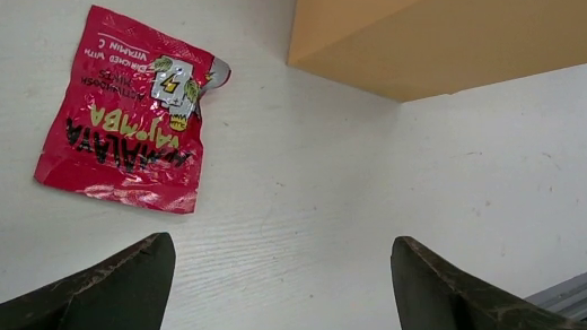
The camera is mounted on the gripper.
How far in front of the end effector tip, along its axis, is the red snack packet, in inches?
4 inches along the approach axis.

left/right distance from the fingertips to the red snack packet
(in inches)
Roughly 4 inches left for the red snack packet.

